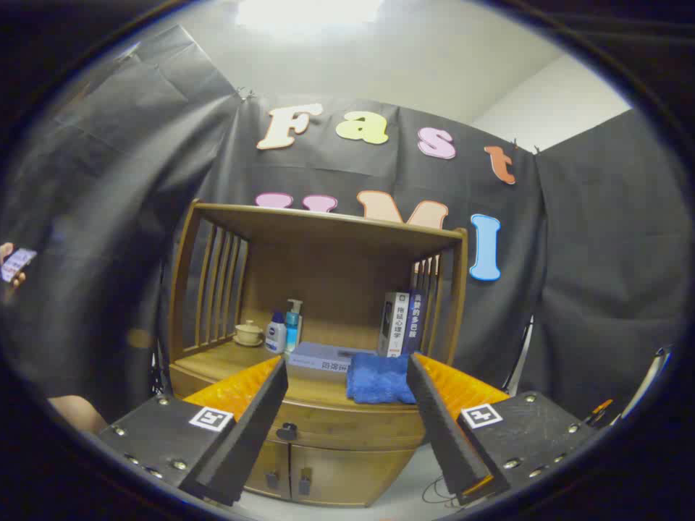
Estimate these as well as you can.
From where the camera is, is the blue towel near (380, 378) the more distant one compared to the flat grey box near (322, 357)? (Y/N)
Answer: N
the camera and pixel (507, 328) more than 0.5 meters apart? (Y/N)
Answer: Y
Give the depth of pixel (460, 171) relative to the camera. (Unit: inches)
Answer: 34.4 inches
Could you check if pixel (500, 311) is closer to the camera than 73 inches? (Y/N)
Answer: Y
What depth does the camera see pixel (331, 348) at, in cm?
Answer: 63.9 centimeters
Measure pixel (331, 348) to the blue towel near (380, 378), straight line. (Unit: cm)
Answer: 27.9 centimeters
